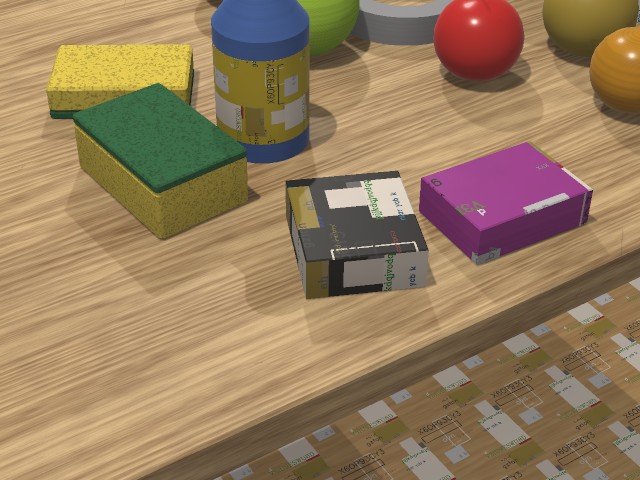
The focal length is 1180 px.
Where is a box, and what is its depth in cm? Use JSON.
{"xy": [504, 201], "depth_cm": 70.3}
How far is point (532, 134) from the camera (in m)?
0.811
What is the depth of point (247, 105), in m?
0.754
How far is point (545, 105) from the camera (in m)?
0.841
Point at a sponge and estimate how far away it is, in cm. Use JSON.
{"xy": [161, 159], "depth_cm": 71.1}
